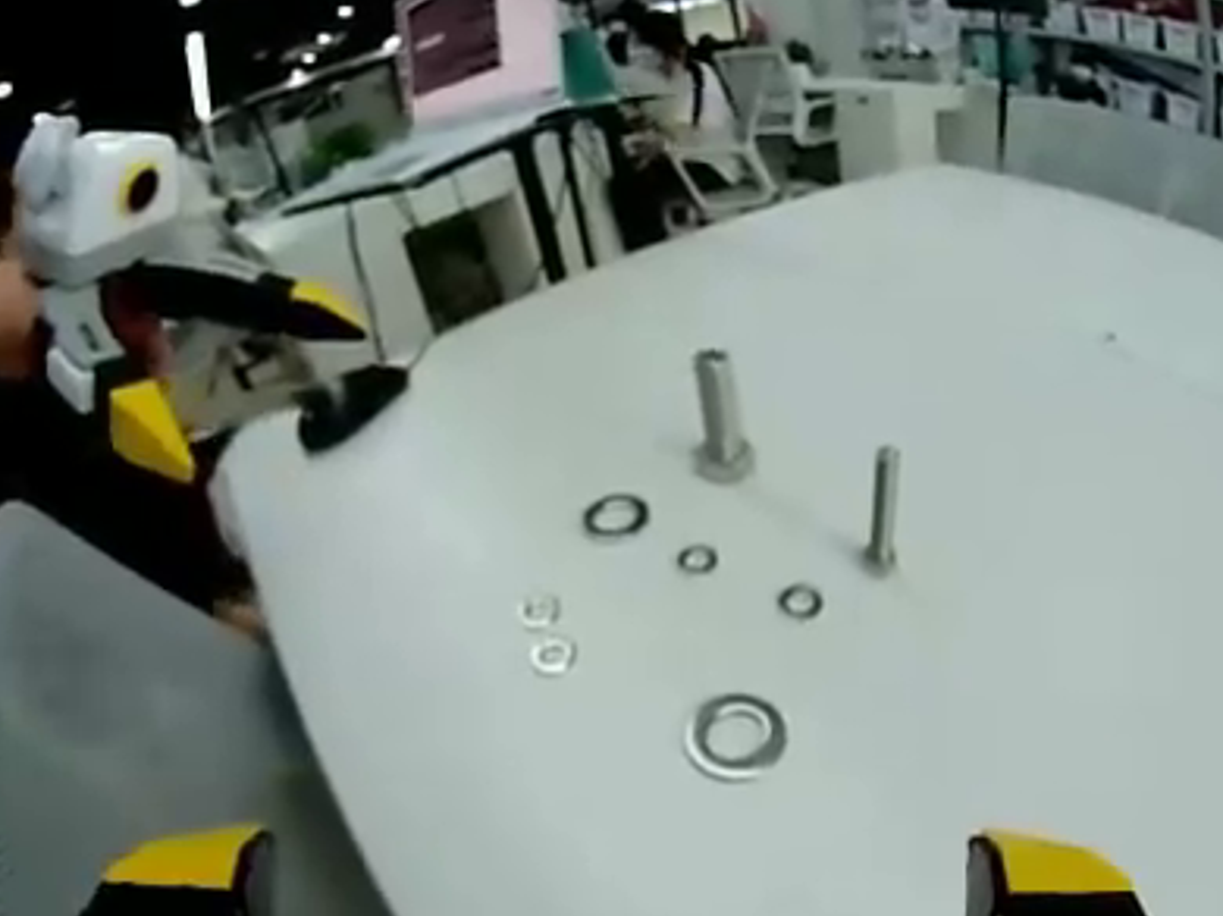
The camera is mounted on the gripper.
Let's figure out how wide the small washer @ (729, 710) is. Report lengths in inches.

It's about 1.4in across.

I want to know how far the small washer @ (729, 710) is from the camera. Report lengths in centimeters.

Its depth is about 23.8cm.

